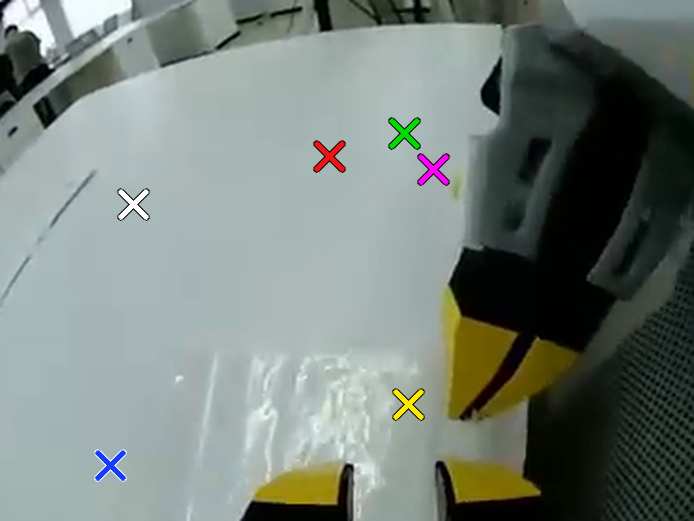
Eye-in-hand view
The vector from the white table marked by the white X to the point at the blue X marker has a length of 30cm.
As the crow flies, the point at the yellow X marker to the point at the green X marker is 27cm.
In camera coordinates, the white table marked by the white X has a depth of 41cm.
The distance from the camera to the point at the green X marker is 38cm.
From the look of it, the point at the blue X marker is 21cm from the camera.
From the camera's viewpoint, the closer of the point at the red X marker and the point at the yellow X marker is the point at the yellow X marker.
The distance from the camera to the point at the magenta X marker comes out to 34cm.
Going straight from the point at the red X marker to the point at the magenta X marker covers 10cm.
